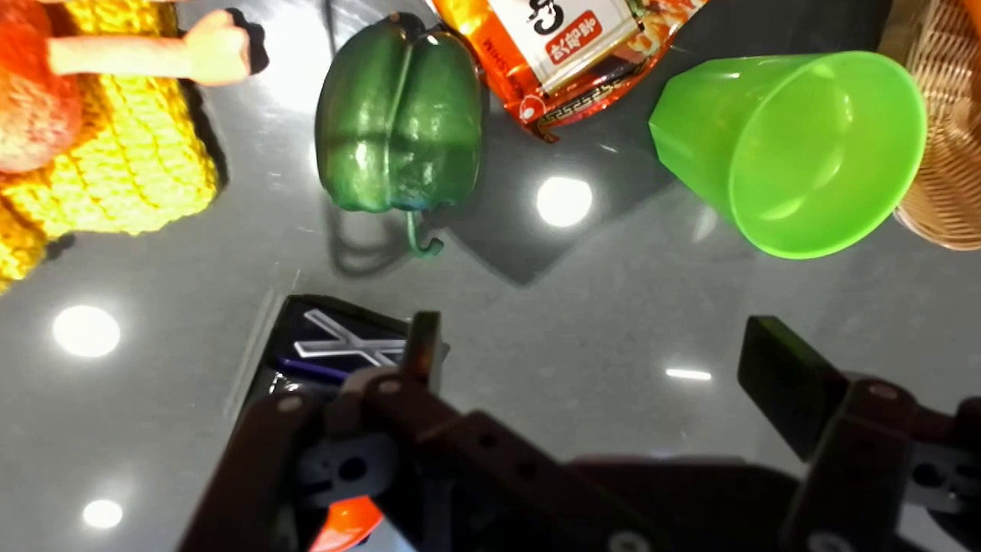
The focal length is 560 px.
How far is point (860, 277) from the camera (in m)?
0.402
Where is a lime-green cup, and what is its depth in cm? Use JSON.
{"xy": [788, 133], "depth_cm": 28.0}
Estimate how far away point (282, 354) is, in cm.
28.7
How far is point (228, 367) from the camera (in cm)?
35.9
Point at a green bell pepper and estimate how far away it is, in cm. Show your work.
Pixel: (400, 110)
Edges: (357, 210), (449, 34)
Size in the image = sqrt((449 - 357)^2 + (210 - 34)^2) = 199 px
Real size: about 8.9 cm
Distance from the camera = focal length * real size / size in the image = 560 * 8.9 / 199 = 25.0 cm
